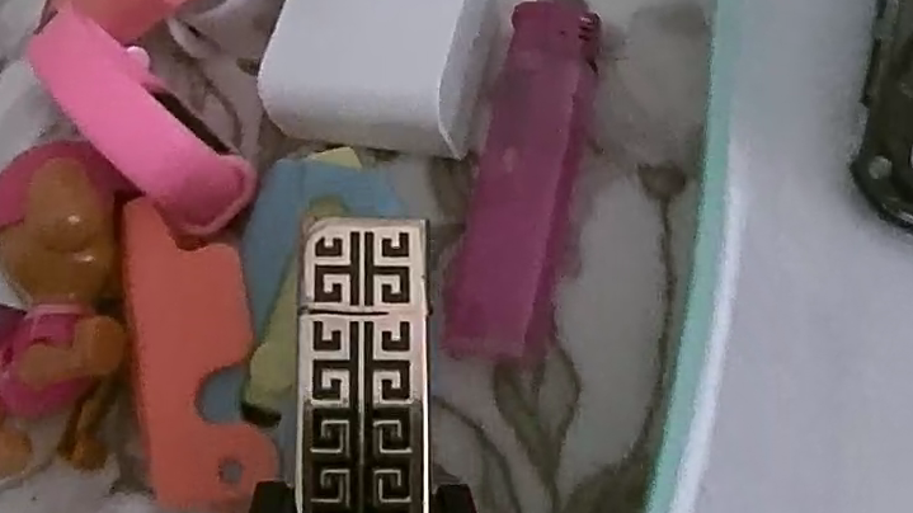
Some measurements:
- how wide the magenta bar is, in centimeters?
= 2
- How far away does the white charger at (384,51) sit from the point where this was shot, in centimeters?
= 15
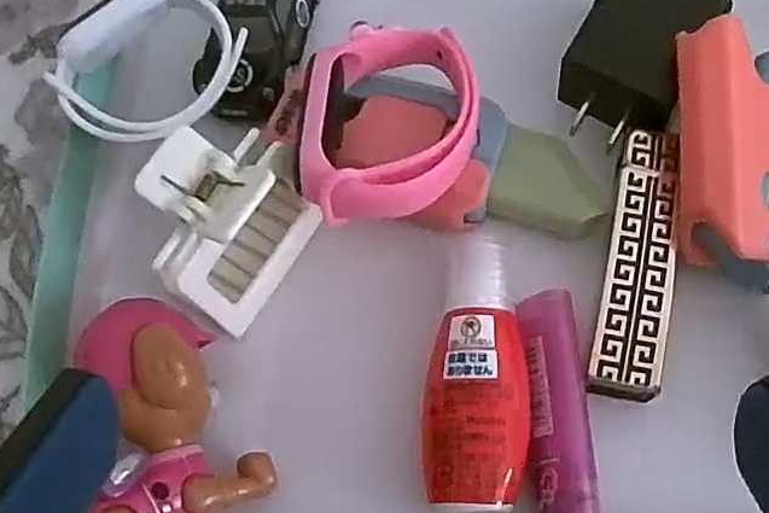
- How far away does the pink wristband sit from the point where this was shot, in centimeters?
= 19
